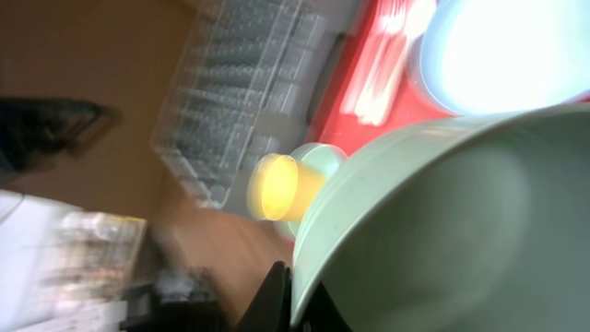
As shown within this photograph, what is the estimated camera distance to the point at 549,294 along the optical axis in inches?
4.68

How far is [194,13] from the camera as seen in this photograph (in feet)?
3.00

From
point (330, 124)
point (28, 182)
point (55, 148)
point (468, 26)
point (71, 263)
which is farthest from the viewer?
point (71, 263)

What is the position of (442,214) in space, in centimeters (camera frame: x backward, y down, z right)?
(-14.1, 2.3, 7.1)

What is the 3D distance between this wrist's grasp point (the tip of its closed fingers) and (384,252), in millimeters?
64

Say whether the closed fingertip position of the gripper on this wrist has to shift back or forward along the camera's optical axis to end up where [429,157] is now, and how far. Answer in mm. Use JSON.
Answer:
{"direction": "back", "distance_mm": 29}

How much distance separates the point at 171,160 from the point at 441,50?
584 millimetres

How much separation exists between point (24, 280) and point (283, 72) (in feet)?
8.33

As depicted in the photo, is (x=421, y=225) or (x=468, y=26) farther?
(x=468, y=26)

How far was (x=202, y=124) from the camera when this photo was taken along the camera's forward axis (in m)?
0.78

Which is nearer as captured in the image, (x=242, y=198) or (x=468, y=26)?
(x=468, y=26)

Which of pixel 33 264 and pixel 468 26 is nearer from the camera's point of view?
pixel 468 26

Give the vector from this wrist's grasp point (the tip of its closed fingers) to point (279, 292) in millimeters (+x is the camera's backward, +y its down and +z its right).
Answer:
(24, -5, -3)

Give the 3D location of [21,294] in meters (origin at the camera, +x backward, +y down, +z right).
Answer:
(-2.001, 0.874, -1.824)

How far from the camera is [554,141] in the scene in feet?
0.34

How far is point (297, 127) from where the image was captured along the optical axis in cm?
46.2

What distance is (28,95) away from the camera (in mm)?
760

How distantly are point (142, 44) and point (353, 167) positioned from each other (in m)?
0.96

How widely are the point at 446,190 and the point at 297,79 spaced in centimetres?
34.3

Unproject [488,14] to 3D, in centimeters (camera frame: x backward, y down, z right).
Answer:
(-27.6, -14.1, 18.3)

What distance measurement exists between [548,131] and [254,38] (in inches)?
24.33

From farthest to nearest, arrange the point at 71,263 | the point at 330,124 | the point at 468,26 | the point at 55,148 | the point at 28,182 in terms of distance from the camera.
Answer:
the point at 71,263 → the point at 28,182 → the point at 330,124 → the point at 55,148 → the point at 468,26

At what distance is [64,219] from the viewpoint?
2036 millimetres

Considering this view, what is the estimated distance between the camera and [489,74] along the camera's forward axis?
0.859ft

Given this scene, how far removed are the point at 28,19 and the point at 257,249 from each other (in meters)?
0.81

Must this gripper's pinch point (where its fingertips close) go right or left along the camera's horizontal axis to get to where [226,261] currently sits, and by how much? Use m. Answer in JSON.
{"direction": "left", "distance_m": 0.122}

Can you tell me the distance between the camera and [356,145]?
36.9 centimetres
